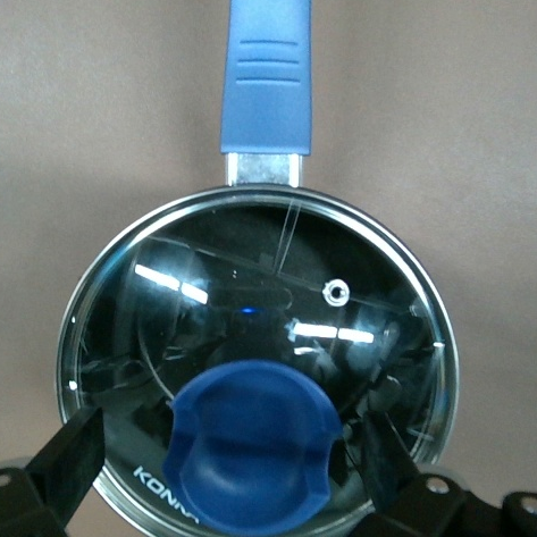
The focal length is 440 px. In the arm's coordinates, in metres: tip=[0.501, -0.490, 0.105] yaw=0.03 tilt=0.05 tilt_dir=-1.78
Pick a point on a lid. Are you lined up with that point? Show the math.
Lid: pixel (271, 273)
Spot straight below the gripper: (233, 435)
Error right in the picture ≈ 0.016 m
Error up in the picture ≈ 0.057 m
Picture right, in the arm's axes = (cos(yaw), sin(yaw)) = (cos(0.03), sin(0.03)) = (1.000, 0.030)
Picture up, in the arm's axes = (-sin(yaw), cos(yaw)) = (-0.030, 1.000)
Move = error right × picture right + error up × picture up = 0.016 × (1.000, 0.030) + 0.057 × (-0.030, 1.000) = (0.014, 0.057) m
Goal = tip + move = (0.501, -0.490) + (0.014, 0.057) = (0.515, -0.433) m
Distance to move = √(0.014² + 0.057²) = 0.059 m
Lined up (within 0.02 m)? 0.059 ≥ 0.02, so no
